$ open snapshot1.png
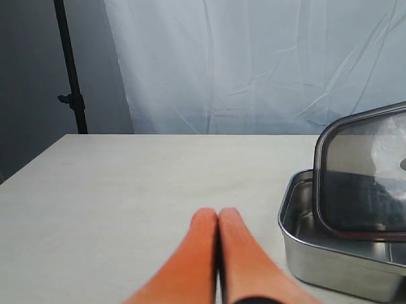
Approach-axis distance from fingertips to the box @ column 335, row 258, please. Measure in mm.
163 millimetres.

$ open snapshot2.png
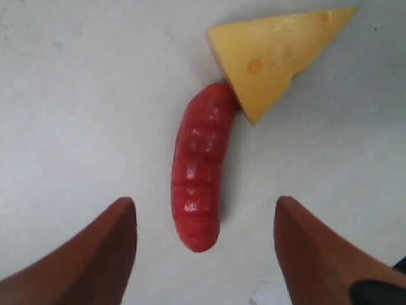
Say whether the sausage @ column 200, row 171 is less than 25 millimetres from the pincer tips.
No.

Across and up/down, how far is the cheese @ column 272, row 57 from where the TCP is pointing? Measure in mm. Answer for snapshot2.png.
31 millimetres to the right, then 56 millimetres up.

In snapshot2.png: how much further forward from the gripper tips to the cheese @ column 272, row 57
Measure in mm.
50 millimetres.

